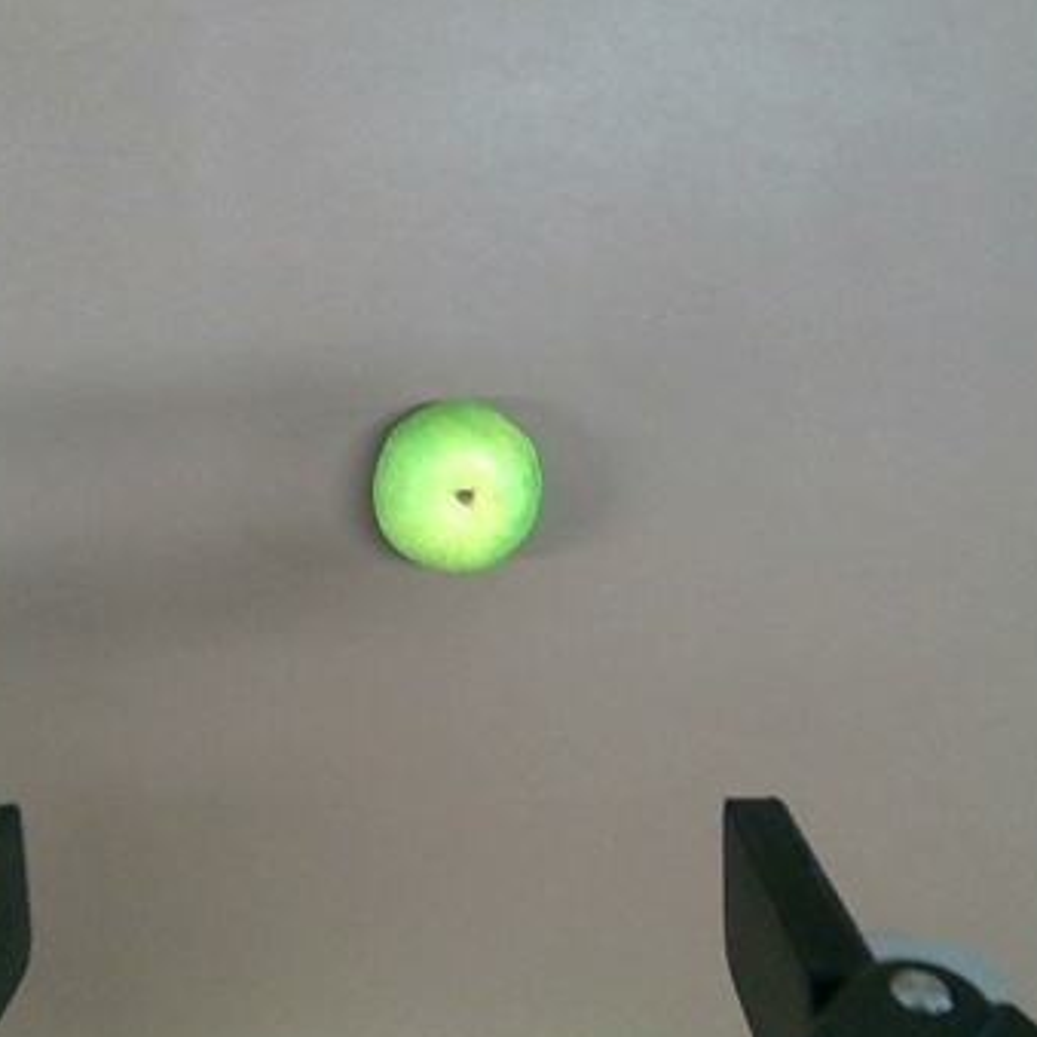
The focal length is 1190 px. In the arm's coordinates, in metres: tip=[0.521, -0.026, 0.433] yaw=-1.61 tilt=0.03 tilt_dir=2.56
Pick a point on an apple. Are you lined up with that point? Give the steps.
Apple: at (454, 484)
Where the gripper would land: (439, 390)
Gap right in the picture ≈ 0.006 m
Gap up in the picture ≈ -0.036 m
Picture right, in the arm's axes = (cos(yaw), sin(yaw)) = (cos(-1.61), sin(-1.61)) = (-0.039, -0.999)
Picture up, in the arm's axes = (-sin(yaw), cos(yaw)) = (0.999, -0.039)
Move = gap right × picture right + gap up × picture up = 0.006 × (-0.039, -0.999) + (-0.036) × (0.999, -0.039) = (-0.036, -0.005) m
Target = tip + move = (0.521, -0.026) + (-0.036, -0.005) = (0.485, -0.031) m
Length of the move = √((-0.036)² + (-0.005)²) = 0.036 m
Lined up (within 0.02 m)? 0.036 ≥ 0.02, so no
